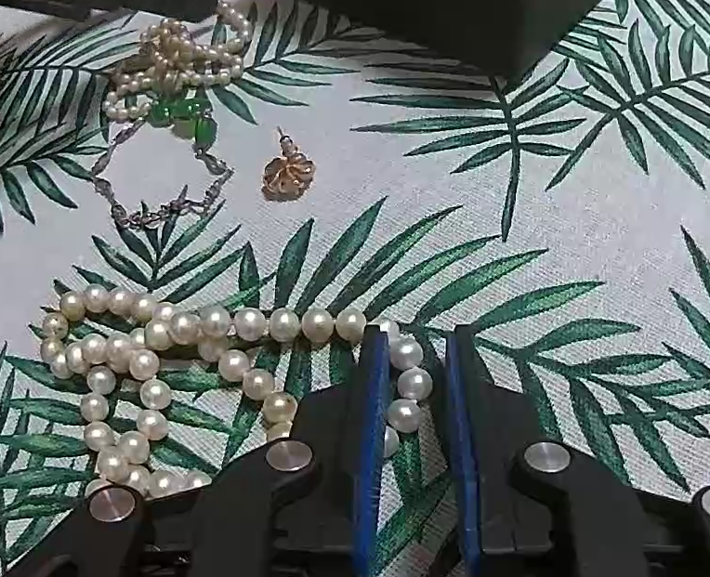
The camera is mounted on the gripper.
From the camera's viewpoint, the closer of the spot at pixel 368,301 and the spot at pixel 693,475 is the spot at pixel 693,475.
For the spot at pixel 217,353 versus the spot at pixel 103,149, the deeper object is the spot at pixel 103,149.
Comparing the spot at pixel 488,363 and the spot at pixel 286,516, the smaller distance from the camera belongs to the spot at pixel 286,516.
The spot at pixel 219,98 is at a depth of 19.4 cm.
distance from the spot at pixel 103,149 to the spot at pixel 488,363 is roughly 15.0 cm
